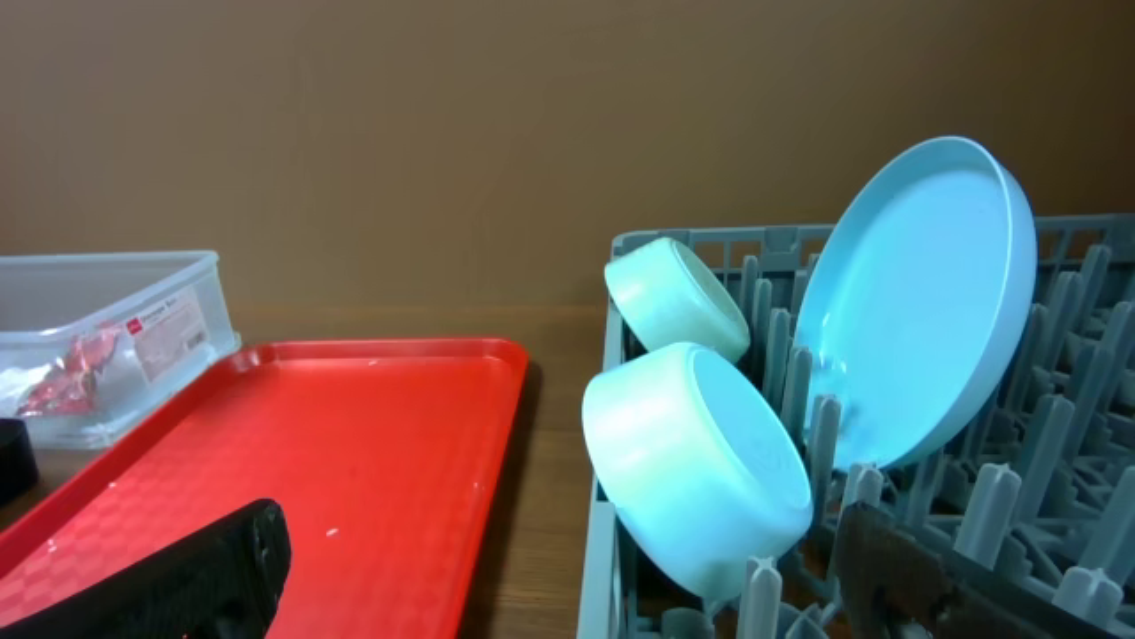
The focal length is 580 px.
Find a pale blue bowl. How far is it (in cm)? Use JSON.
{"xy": [924, 277], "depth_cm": 31.7}
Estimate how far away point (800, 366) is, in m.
0.334
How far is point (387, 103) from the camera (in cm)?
57.6
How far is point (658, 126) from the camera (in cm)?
55.0
